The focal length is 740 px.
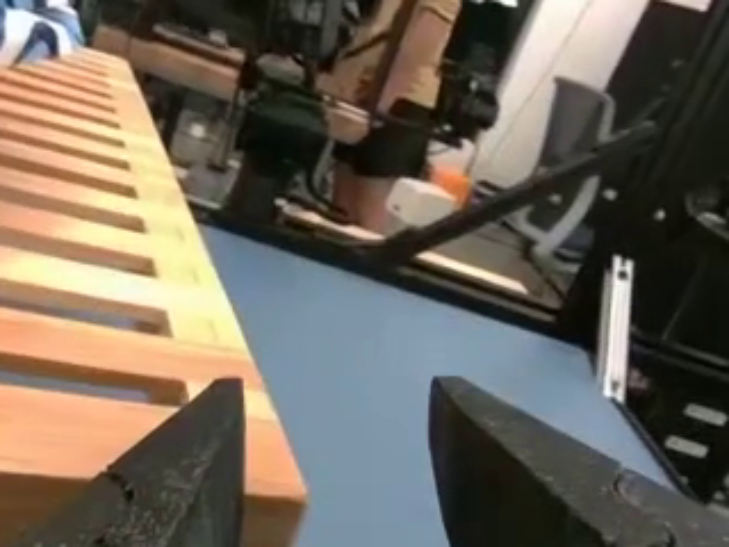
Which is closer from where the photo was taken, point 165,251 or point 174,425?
point 174,425

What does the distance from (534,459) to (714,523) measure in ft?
0.06

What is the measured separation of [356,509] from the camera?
0.41m

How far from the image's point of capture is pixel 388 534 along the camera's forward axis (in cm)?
40.0

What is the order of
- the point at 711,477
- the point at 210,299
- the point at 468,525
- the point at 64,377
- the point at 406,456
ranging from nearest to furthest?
the point at 468,525 < the point at 64,377 < the point at 210,299 < the point at 406,456 < the point at 711,477

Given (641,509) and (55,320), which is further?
(55,320)

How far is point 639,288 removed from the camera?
0.86 m

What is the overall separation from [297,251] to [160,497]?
0.72 metres

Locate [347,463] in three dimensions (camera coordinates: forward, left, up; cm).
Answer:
(44.8, 1.1, -11.5)

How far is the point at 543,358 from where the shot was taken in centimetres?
77.2

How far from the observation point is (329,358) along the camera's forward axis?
576 mm

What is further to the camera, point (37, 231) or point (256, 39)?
point (256, 39)

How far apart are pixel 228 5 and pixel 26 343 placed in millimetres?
539

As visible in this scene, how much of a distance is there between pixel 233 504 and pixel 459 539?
0.095ft

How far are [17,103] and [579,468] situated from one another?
0.23 meters

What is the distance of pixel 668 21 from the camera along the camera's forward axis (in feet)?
11.55

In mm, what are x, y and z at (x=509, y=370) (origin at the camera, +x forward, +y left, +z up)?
(699, -130, -89)

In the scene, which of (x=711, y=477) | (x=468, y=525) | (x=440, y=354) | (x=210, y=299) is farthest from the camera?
(x=711, y=477)

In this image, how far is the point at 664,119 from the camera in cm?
77.7

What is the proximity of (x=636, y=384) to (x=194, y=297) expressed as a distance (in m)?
0.79

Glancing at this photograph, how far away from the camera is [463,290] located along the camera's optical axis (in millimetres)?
840

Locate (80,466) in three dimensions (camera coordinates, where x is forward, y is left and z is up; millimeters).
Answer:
(101, 41, -28)

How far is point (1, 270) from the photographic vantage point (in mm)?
137
